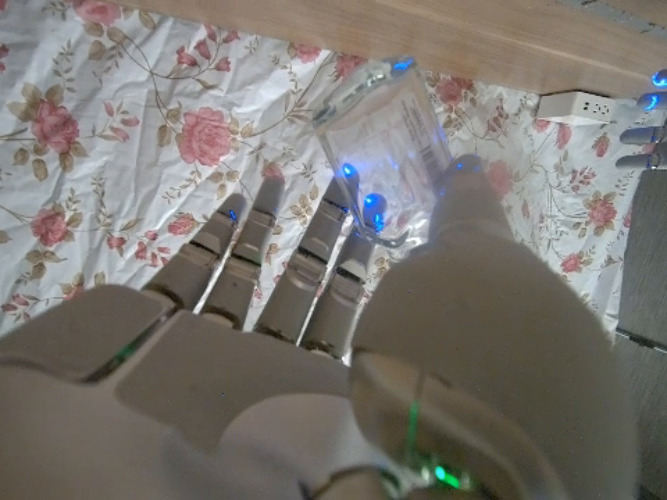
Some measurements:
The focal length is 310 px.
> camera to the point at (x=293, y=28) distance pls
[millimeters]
428 millimeters, roughly.
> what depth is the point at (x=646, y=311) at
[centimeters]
It's about 159.3 centimeters away.
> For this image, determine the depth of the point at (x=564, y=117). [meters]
Somewhere near 0.719 meters.
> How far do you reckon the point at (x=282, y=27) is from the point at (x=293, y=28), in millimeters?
About 15 millimeters.
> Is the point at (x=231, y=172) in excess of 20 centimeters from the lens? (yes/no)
Yes.
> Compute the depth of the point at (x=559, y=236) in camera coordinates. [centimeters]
That's 85.1 centimeters.
